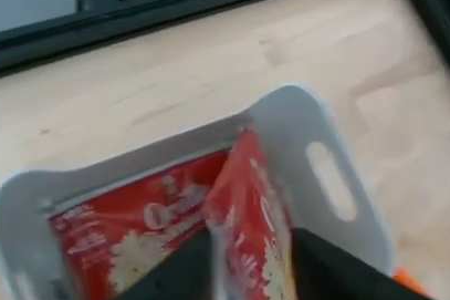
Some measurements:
[request] What side-to-side motion aligns the claw with the red popcorn packet seen at 122,229? In millimetres, please. No need to be exact. Just the number. Count right as positive.
[reply] -69
